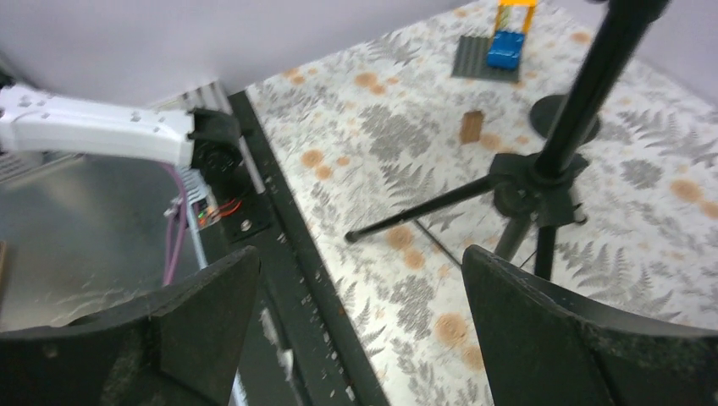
Checking: how far is pixel (507, 84) from my camera right now, in inches?
about 27.2 inches
For pixel (135, 70) and pixel (678, 258), which is farther from the camera?
pixel (135, 70)
In terms of depth, which comes first from the camera: pixel (536, 106) or pixel (222, 90)?
pixel (536, 106)
